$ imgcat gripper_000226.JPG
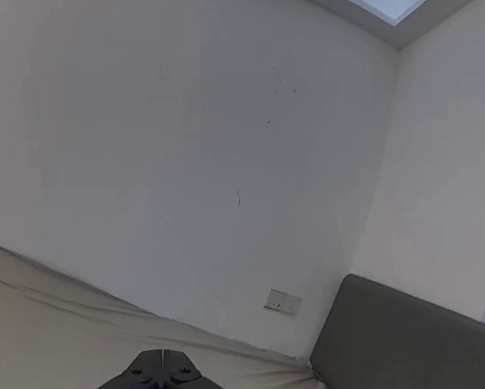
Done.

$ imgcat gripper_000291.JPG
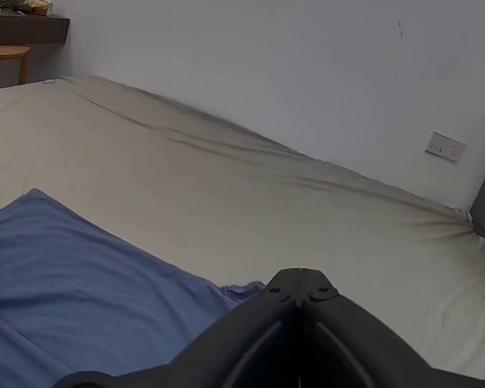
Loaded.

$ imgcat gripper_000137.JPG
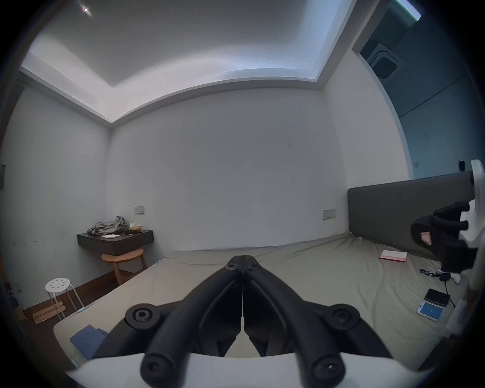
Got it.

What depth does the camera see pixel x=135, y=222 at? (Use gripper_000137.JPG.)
1.34 meters from the camera.
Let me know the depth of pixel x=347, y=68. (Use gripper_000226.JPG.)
1.63 meters or so.
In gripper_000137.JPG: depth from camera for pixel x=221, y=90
Looks like 1.45 meters.
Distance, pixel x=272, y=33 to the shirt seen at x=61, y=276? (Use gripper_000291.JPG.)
Close to 1.13 meters.
